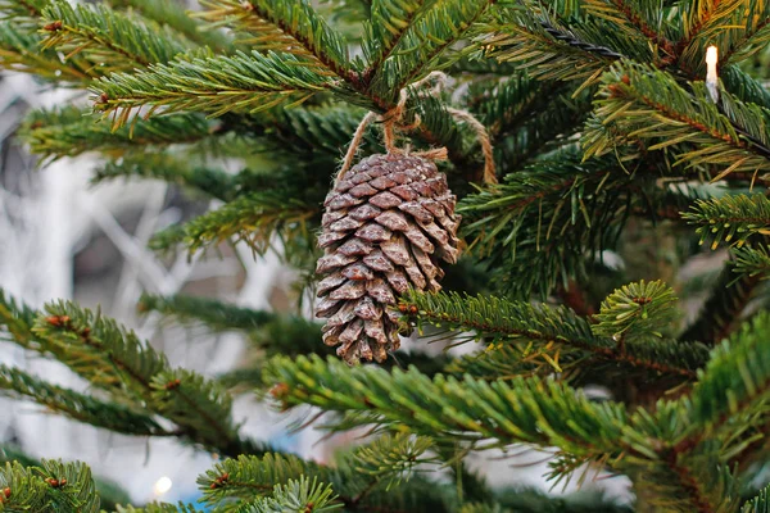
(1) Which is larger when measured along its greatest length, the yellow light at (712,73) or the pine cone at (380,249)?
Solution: pine cone
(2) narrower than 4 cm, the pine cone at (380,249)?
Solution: no
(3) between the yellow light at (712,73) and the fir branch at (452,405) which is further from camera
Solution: yellow light
